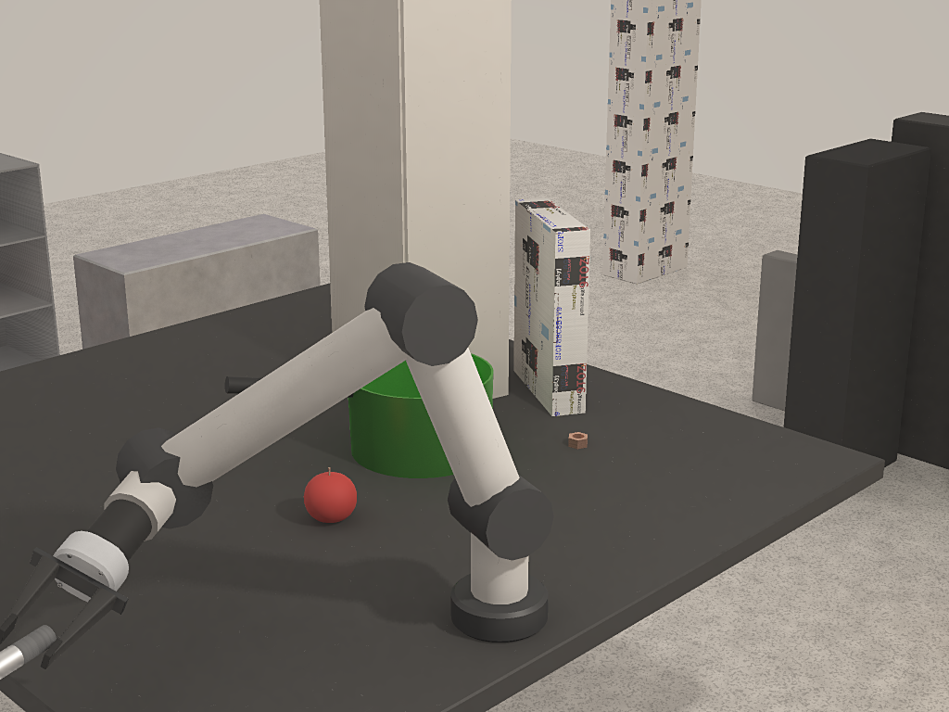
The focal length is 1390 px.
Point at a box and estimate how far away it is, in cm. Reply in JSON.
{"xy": [551, 304], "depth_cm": 199.4}
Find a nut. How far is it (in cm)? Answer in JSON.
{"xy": [577, 440], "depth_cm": 192.8}
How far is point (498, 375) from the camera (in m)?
2.104
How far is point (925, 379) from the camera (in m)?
3.669
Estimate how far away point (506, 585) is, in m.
1.459
